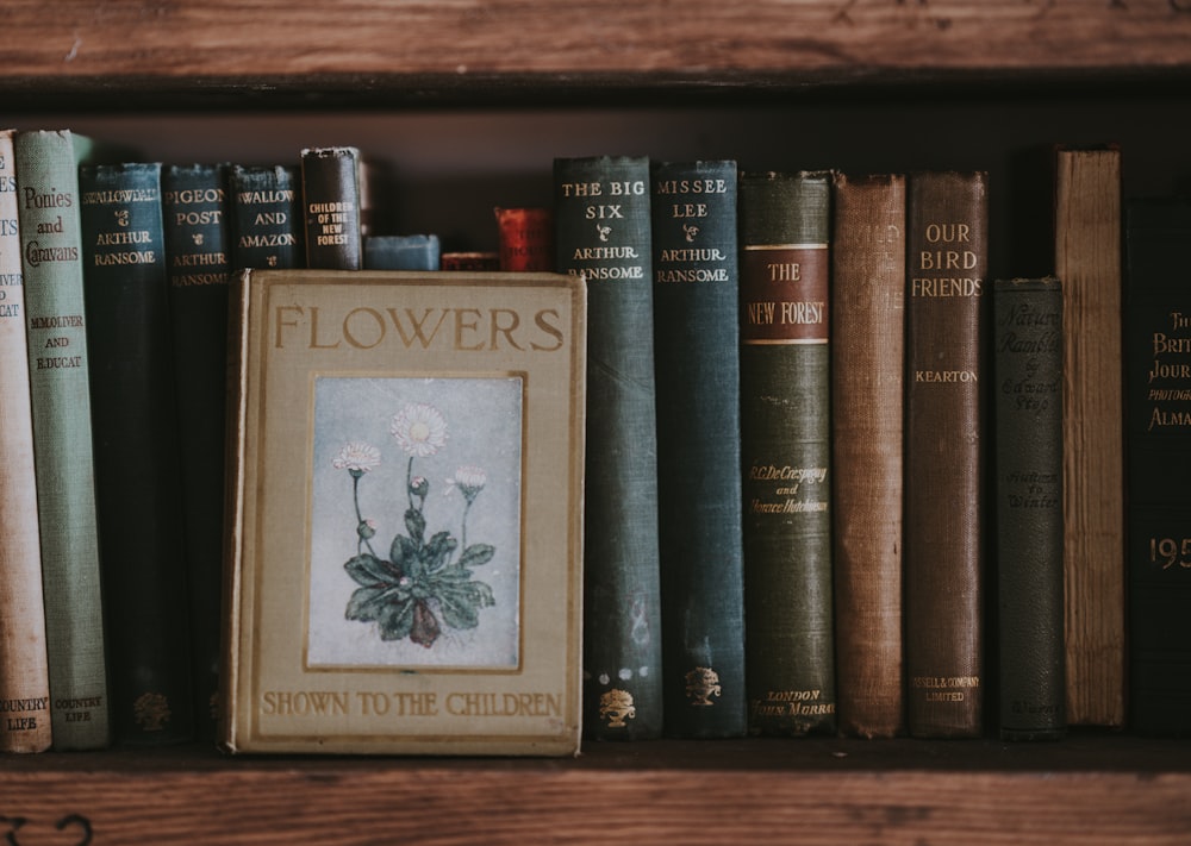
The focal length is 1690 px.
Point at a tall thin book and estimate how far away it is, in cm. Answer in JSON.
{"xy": [63, 434], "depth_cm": 58.3}
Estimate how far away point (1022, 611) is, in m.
0.581
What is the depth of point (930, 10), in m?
0.541
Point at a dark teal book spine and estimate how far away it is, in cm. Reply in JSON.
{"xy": [616, 438], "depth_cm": 58.3}
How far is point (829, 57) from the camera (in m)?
0.542
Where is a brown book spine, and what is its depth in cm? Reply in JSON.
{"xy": [1092, 433], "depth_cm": 59.0}
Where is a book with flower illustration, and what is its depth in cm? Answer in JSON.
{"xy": [406, 513], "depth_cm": 58.1}
